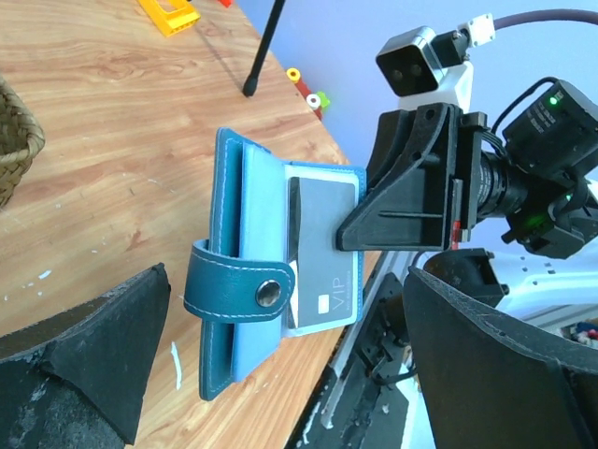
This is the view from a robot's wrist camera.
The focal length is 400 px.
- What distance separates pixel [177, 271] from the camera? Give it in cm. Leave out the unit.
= 32.9
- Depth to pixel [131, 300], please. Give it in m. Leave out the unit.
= 0.110
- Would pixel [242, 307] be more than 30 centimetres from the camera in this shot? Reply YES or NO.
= NO
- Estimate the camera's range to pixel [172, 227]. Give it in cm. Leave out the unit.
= 34.8
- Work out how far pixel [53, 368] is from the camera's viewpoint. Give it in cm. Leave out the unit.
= 7.3
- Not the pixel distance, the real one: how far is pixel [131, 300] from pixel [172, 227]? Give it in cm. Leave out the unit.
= 24.6
